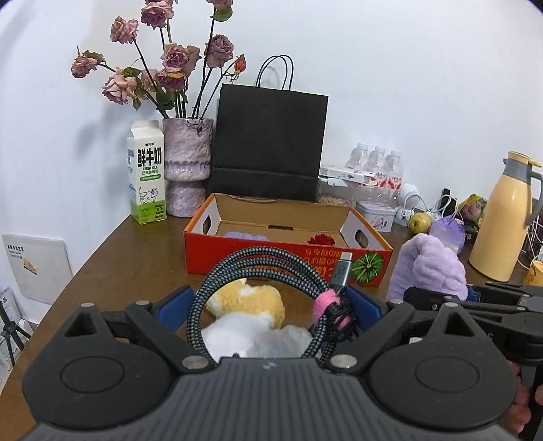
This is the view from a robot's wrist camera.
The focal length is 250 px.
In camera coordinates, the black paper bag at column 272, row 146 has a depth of 56.3 cm.
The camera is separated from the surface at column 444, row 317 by 7.4 cm.
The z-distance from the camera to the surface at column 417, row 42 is 56.6 cm.
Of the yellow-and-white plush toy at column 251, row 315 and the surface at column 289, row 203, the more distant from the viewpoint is the surface at column 289, row 203.
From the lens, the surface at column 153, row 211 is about 54.1 cm away.
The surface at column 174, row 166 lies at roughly 53.4 cm from the camera.
